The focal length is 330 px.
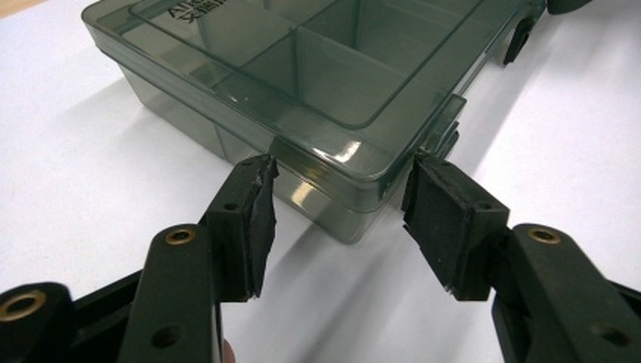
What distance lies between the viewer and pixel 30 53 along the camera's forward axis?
186 millimetres

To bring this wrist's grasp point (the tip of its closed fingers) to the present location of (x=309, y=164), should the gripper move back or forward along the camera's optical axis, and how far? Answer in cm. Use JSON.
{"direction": "back", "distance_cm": 2.8}

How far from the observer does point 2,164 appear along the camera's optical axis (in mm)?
142

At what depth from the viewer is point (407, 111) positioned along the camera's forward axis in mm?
92

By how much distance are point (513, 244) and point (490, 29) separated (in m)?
0.09

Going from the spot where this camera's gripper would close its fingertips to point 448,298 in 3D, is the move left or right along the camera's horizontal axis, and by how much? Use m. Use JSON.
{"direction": "right", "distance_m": 0.034}

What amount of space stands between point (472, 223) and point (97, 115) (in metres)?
0.17

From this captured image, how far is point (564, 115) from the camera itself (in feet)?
0.54

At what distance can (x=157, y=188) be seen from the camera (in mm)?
136

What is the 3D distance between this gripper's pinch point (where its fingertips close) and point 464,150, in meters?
0.07

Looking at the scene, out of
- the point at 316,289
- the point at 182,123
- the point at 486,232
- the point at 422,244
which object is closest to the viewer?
the point at 486,232

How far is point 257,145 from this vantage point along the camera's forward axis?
0.10m

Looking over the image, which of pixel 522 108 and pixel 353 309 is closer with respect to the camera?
pixel 353 309

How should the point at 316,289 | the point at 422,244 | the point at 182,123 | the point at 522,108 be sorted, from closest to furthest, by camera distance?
the point at 422,244 → the point at 316,289 → the point at 182,123 → the point at 522,108

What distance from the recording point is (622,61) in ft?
0.63

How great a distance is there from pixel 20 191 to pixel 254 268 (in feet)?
0.41

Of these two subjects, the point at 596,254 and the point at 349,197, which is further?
the point at 596,254

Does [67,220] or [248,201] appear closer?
[248,201]

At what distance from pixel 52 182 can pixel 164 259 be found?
0.368ft

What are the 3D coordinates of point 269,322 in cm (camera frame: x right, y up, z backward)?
(-1.7, -4.6, -10.7)

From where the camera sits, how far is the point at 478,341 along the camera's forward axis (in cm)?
10.5

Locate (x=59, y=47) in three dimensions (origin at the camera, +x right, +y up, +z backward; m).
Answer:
(-0.152, 0.078, -0.189)

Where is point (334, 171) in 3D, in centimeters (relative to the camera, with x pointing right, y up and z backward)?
(0.4, 0.2, -8.1)

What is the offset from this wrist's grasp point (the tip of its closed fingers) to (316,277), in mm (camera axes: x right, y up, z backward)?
(-11, -26, -2)

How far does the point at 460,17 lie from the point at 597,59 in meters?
0.12

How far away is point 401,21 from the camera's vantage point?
150 millimetres
